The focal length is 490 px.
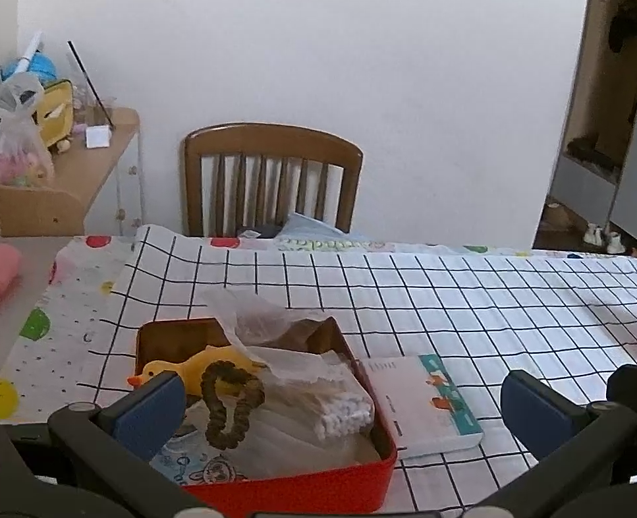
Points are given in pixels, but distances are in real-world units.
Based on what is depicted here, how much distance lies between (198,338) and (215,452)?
12.9 centimetres

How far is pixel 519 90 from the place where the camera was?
4.410 feet

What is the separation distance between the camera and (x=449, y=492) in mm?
356

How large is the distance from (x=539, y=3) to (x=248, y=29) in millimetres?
850

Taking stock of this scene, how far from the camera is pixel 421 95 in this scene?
1.31 m

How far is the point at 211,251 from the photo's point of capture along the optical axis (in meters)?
0.66

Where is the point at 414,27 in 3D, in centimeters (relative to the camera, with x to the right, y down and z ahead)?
(25.3, -62.3, 120.8)

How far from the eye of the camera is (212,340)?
44.7 centimetres

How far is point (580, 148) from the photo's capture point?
2.90m

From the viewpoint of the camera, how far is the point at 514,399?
128 mm

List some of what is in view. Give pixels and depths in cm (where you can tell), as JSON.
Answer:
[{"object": "cluttered side shelf", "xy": [19, 195], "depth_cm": 63.4}, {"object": "red tin box", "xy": [350, 484], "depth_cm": 31.1}, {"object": "wooden chair", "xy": [271, 177], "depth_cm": 129.4}, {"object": "brown scrunchie", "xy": [231, 402], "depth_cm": 35.5}, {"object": "small book", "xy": [429, 405], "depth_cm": 41.7}, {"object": "yellow rubber duck", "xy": [182, 369]}]

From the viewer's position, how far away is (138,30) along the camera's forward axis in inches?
43.08

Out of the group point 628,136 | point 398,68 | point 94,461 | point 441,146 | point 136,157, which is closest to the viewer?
point 94,461

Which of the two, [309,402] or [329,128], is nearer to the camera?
[309,402]

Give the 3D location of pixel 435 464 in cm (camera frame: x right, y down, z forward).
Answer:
(9.7, 17.4, 38.2)

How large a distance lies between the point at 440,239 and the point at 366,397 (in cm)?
125.3

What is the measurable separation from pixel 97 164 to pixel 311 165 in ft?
1.84

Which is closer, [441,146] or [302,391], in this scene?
[302,391]
